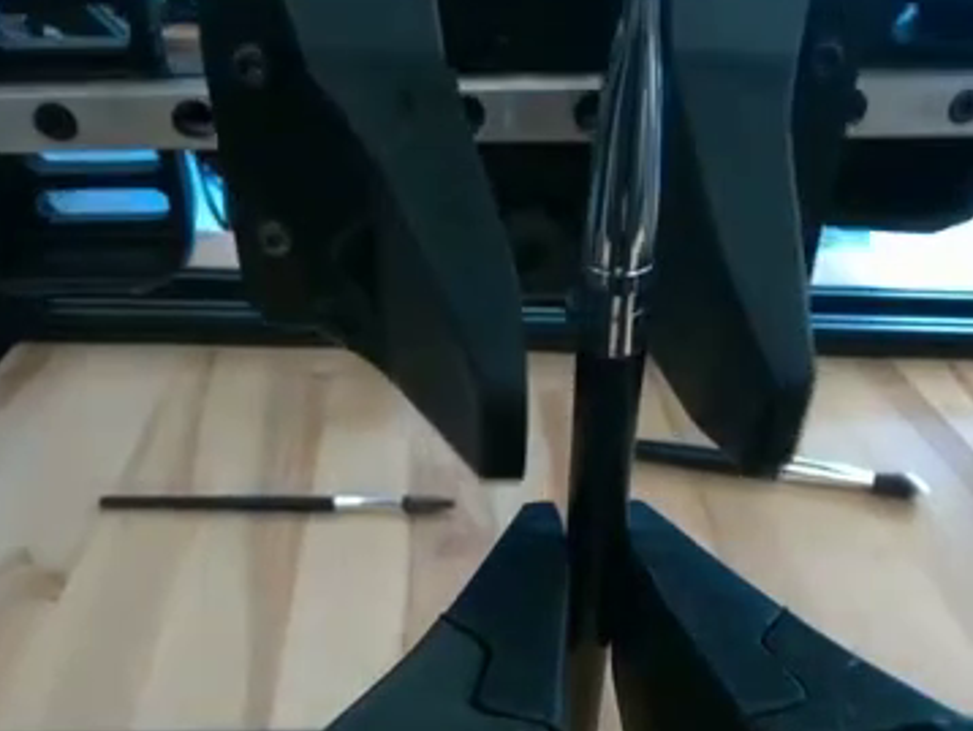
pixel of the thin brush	604,243
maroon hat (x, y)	not found
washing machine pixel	not found
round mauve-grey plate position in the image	can't see any round mauve-grey plate
